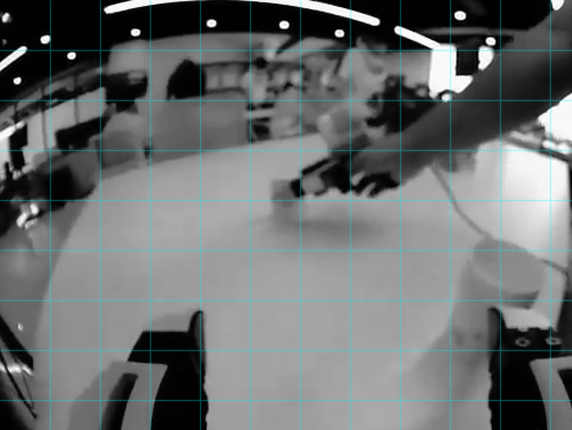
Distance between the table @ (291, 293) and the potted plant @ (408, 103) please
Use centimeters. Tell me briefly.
Somewhere around 64.1 cm.

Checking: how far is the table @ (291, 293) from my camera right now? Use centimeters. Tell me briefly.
The camera is 29.3 cm from the table @ (291, 293).

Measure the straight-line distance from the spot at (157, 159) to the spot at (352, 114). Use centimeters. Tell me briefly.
roughly 94.9 cm

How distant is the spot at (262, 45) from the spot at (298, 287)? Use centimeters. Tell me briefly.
554.0 cm or so.

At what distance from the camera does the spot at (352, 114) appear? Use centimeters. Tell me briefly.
Depth: 30.9 cm.

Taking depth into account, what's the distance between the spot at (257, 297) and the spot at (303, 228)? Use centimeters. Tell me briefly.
Approximately 17.1 cm.

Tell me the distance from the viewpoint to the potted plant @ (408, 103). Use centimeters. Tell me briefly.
Approximately 62.5 cm.

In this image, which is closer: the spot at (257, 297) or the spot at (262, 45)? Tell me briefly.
The spot at (257, 297) is closest.

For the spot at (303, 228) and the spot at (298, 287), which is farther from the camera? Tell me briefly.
The farther one is the spot at (303, 228).

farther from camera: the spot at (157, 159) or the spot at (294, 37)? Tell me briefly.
Farther: the spot at (294, 37)

